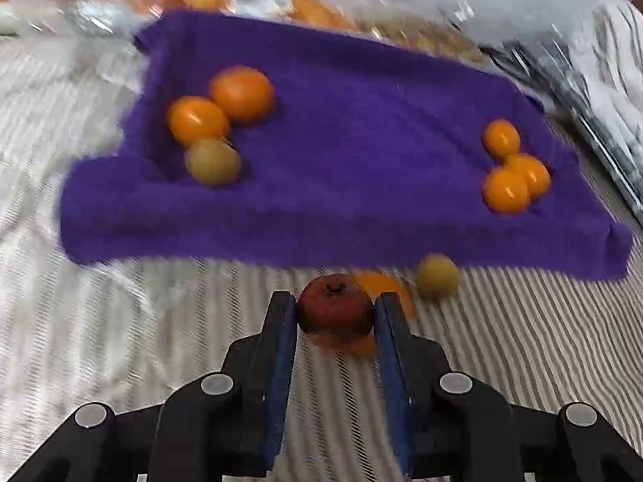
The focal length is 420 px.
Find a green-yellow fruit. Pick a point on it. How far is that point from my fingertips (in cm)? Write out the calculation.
Where the fingertips would meet: pixel (333, 307), depth ~ 13.1 cm
Green-yellow fruit: pixel (213, 163), depth ~ 21.7 cm
Forward = object depth - fingertip depth = 21.7 - 13.1 = 8.6 cm
Right of the fingertips ~ -6.4 cm
Down from the fingertips ~ -5.3 cm
Distance = sqrt(forward**2 + right**2 + down**2) = sqrt(8.6**2 + (-6.4)**2 + (-5.3)**2) = 12.0 cm
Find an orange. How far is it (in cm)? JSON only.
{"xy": [195, 120], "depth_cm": 22.8}
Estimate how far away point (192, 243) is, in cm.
19.3
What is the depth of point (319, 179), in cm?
26.0
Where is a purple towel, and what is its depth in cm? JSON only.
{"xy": [368, 163], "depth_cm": 28.5}
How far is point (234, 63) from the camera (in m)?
0.315
